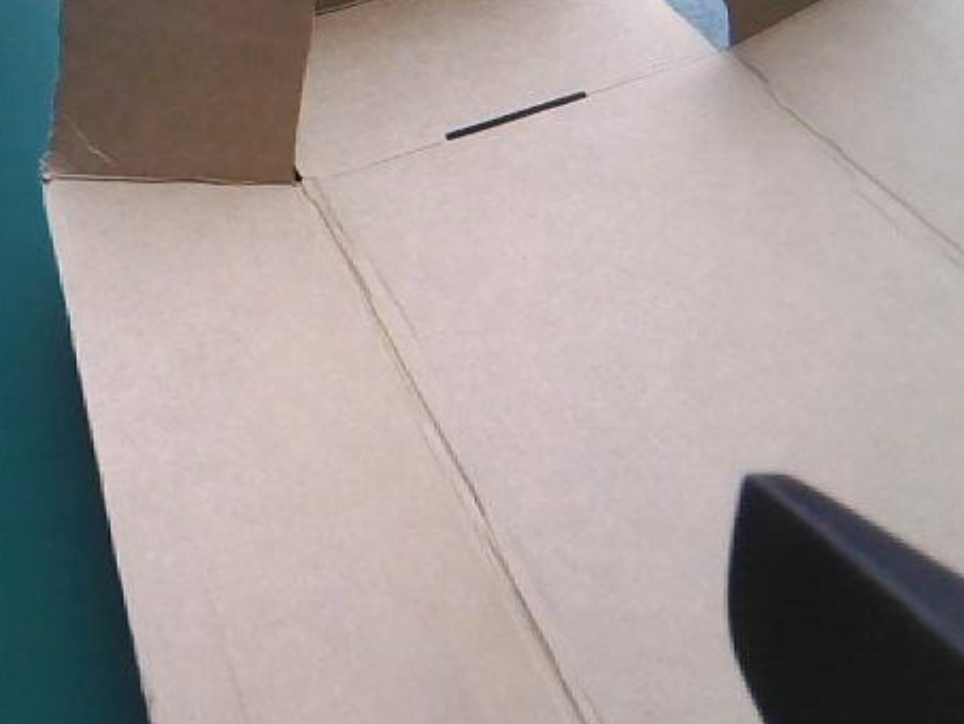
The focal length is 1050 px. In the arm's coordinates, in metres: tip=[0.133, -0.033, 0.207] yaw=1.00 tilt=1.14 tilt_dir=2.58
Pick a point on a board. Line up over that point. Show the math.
Board: at (620, 324)
Going straight down, the gripper lands: below the image
Offset right in the image ≈ 0.085 m
Offset up in the image ≈ 0.164 m
Image right, in the arm's axes = (cos(yaw), sin(yaw)) = (cos(1.00), sin(1.00)) = (0.540, 0.841)
Image up, in the arm's axes = (-sin(yaw), cos(yaw)) = (-0.841, 0.540)
Move = offset right × image right + offset up × image up = 0.085 × (0.540, 0.841) + 0.164 × (-0.841, 0.540) = (-0.092, 0.160) m
Goal = tip + move = (0.133, -0.033) + (-0.092, 0.160) = (0.041, 0.127) m
Length of the move = √((-0.092)² + 0.160²) = 0.185 m
Lined up before the move (within 0.02 m)? 0.185 ≥ 0.02, so no
